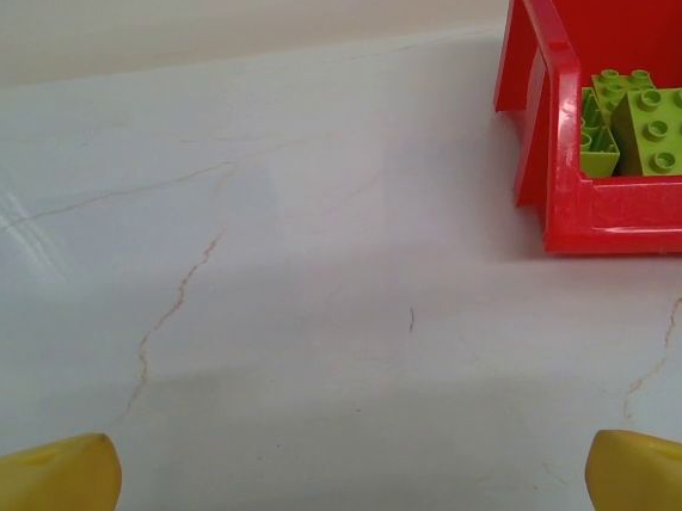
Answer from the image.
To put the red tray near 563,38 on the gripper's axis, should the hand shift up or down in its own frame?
Move up.
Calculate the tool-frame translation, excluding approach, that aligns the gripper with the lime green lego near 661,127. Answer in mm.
Shift 138 millimetres right and 45 millimetres up.
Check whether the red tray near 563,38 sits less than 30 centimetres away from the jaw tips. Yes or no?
yes
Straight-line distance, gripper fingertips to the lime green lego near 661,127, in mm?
My estimate: 207 millimetres.
